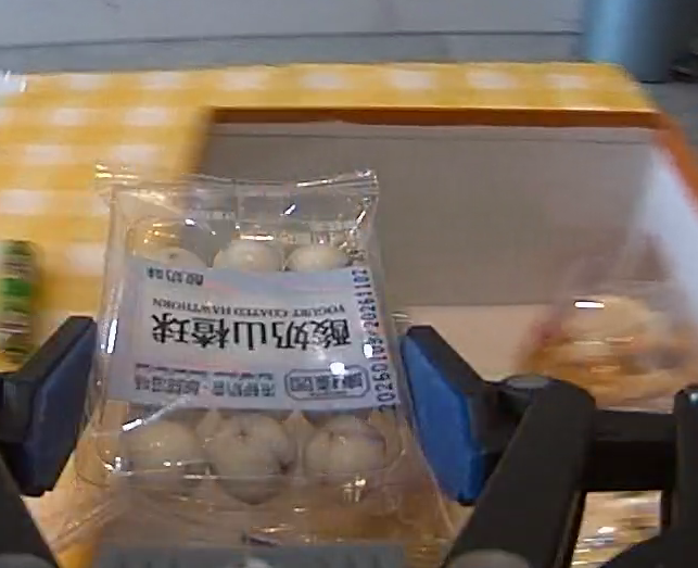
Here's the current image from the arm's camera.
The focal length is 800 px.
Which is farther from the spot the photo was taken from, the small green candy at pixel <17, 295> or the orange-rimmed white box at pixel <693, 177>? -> The small green candy.
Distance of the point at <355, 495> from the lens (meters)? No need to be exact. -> Around 0.12 m.
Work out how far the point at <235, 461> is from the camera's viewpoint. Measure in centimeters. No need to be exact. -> Around 12 cm.
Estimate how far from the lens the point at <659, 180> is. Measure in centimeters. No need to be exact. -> Around 35 cm.
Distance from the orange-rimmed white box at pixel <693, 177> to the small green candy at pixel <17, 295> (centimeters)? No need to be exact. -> Around 32 cm.
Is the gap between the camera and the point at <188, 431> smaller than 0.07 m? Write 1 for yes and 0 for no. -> 0
